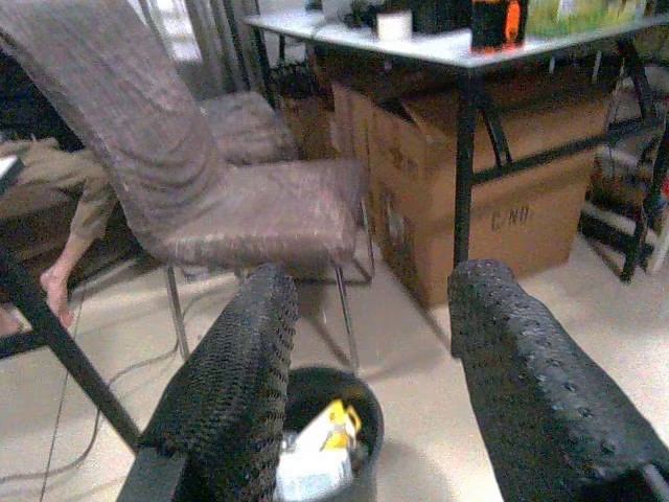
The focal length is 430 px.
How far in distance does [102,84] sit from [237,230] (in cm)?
38.3

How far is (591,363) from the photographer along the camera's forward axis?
6.2cm

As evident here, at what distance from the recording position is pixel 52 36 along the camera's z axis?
0.75 meters

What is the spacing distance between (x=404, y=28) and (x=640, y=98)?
1.671ft

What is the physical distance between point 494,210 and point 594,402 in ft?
3.46

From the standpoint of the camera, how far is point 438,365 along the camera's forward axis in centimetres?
103.0

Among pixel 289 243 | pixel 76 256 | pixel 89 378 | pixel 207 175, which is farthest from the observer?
pixel 76 256

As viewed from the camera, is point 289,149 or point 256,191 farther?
point 289,149

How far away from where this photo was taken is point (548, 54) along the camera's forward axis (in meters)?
0.67

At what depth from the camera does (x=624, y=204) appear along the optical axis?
3.880 feet

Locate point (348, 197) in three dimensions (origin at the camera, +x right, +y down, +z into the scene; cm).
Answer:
(2.6, -12.2, 93.4)

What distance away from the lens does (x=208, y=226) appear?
0.90m

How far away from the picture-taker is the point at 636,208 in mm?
1154

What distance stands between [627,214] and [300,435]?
1054 millimetres

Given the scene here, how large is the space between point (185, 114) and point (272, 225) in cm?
39.3

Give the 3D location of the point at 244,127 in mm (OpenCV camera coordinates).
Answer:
(-302, -410, 1384)

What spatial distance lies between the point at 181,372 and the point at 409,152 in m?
1.00

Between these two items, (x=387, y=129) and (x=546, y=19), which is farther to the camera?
(x=387, y=129)

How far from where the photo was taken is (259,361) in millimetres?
66

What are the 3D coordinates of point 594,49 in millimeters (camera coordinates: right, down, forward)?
(433, -343, 709)

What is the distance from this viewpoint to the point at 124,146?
827mm

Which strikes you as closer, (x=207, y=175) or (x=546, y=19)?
(x=546, y=19)

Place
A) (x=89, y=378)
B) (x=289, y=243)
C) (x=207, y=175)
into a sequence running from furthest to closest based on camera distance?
1. (x=207, y=175)
2. (x=289, y=243)
3. (x=89, y=378)
